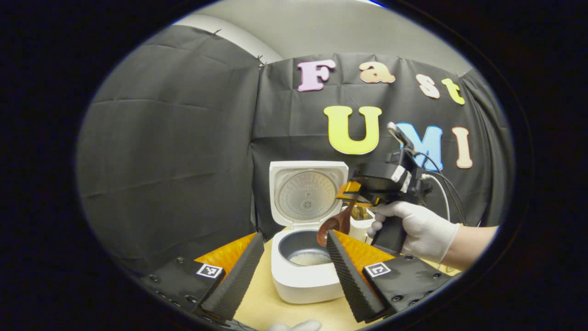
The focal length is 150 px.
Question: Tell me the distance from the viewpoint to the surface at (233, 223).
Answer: ~34.1 inches

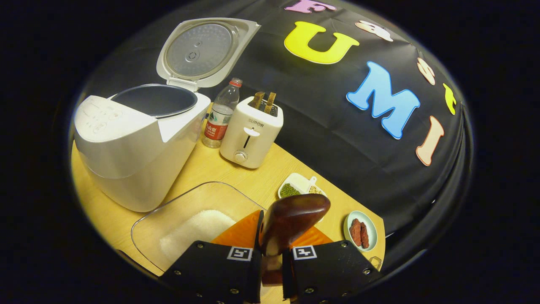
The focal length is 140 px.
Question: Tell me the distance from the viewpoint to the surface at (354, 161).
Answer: ~21.2 inches

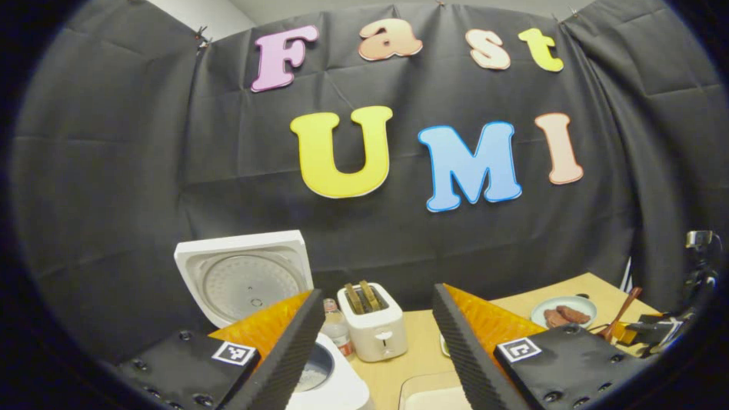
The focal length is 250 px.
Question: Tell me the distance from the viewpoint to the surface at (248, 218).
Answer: ~34.4 inches

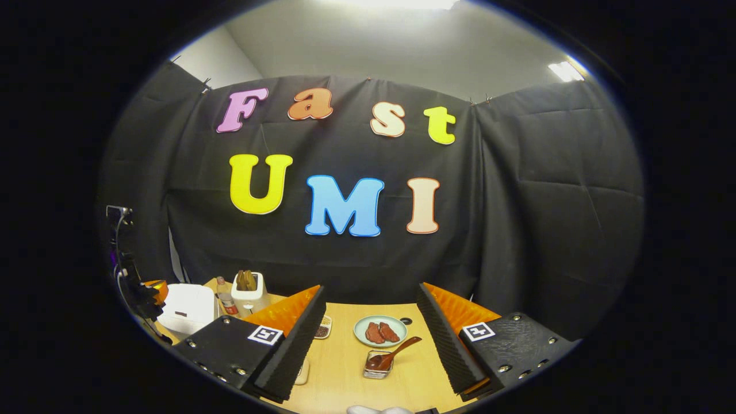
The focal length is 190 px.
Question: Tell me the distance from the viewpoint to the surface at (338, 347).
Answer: ~17.7 inches

